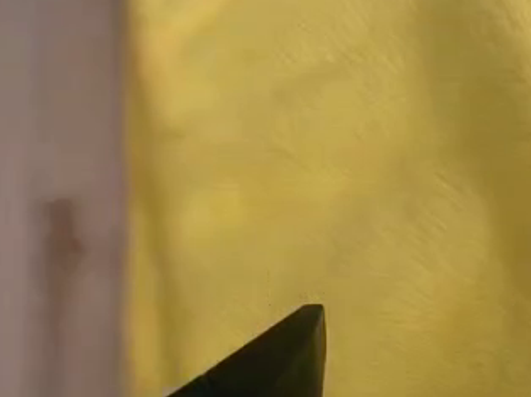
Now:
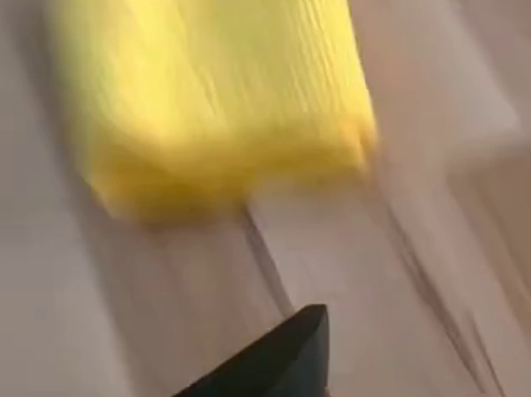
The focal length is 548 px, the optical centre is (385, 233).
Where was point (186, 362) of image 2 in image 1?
out of view
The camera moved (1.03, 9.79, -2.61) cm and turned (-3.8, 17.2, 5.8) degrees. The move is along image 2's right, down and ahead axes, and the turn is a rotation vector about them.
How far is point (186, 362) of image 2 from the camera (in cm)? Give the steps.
In image 1: out of view, so can't triangulate
Depth by eye ≈ 14.1 cm
